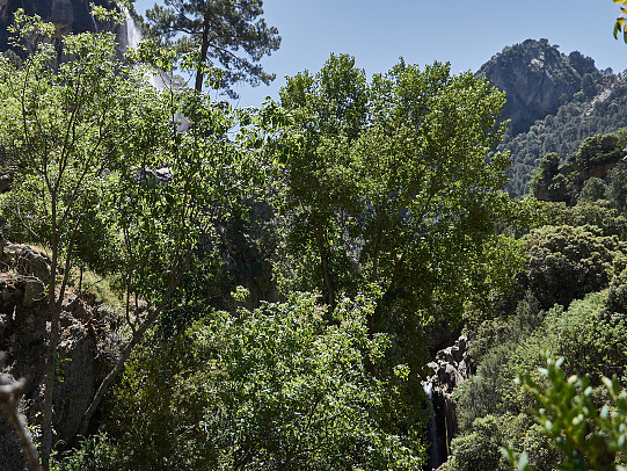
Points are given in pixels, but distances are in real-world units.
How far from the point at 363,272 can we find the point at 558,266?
2365cm

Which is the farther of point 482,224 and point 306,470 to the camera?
point 482,224

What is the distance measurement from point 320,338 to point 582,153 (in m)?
64.5

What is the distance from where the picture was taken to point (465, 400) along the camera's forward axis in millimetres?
26314

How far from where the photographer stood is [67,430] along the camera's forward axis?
32.1ft

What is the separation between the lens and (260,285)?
2183 cm

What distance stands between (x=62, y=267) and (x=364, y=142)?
8037 mm

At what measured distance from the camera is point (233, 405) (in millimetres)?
8204

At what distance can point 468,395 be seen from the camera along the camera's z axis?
26.2 m

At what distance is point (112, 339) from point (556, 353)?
17.2 m

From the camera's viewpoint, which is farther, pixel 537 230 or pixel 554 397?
pixel 537 230

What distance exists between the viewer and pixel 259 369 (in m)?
7.85

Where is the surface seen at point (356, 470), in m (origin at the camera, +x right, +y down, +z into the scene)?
(0.61, 3.46, 7.84)

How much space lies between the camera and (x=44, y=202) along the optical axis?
9.02 meters

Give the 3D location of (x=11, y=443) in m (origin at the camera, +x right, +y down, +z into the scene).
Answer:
(-4.94, 3.40, 8.01)

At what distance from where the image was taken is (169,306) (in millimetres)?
9951

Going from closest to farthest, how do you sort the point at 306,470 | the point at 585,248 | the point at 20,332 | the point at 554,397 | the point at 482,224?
the point at 554,397 < the point at 306,470 < the point at 20,332 < the point at 482,224 < the point at 585,248

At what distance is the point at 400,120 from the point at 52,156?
336 inches

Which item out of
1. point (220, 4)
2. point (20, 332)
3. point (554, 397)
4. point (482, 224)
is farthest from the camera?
point (220, 4)

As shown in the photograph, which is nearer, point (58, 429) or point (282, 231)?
point (58, 429)

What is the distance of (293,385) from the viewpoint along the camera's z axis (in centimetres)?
736

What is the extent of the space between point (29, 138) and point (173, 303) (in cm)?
407

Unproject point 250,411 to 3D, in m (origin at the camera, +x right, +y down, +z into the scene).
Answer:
(-0.94, 2.57, 7.56)
